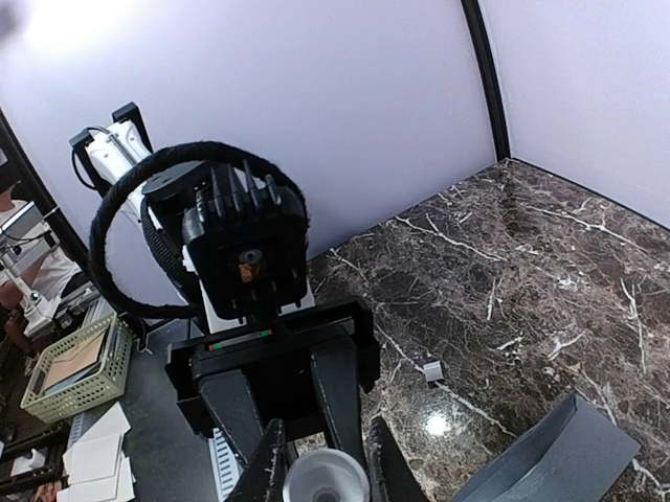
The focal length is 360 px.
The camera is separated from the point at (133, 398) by 60 centimetres.
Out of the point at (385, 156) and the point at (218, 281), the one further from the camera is the point at (385, 156).
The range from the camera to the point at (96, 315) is 93 centimetres.
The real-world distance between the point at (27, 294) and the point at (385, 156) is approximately 125 centimetres.
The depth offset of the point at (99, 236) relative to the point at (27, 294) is -85 centimetres.
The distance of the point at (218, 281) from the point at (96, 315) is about 107 centimetres.
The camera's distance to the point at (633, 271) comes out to 41 centimetres.
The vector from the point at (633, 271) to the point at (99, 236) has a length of 63 centimetres.
